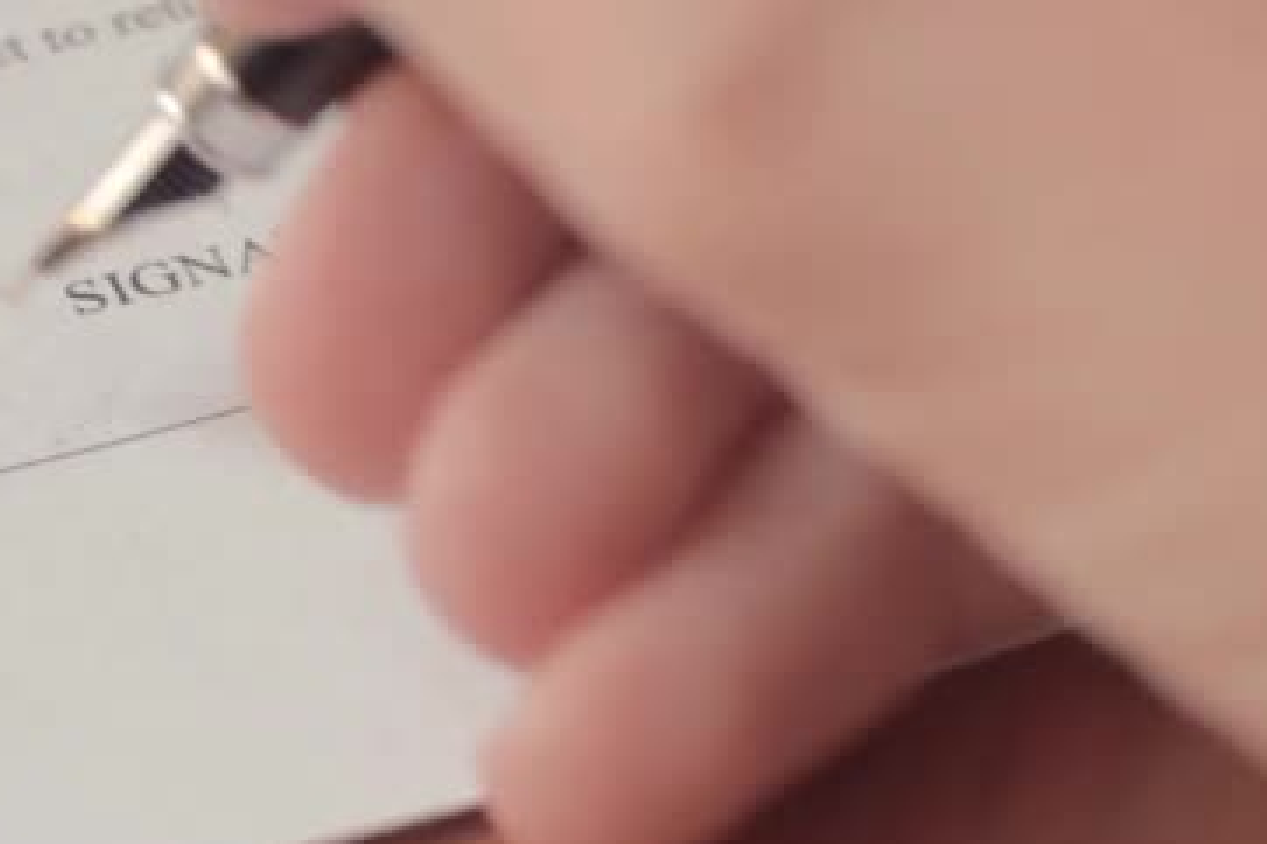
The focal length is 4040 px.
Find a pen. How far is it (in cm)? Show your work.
Position in the image: (218, 124)
Edge pixels: (36, 257), (365, 26)
Size in the image = sqrt((365 - 36)**2 + (257 - 26)**2) = 402 px
Physical size ~ 2.7 cm
Depth = focal length * physical size / size in the image = 4040 * 2.7 / 402 = 27.1 cm
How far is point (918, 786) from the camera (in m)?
0.277
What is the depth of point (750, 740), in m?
0.264
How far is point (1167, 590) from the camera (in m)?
0.224
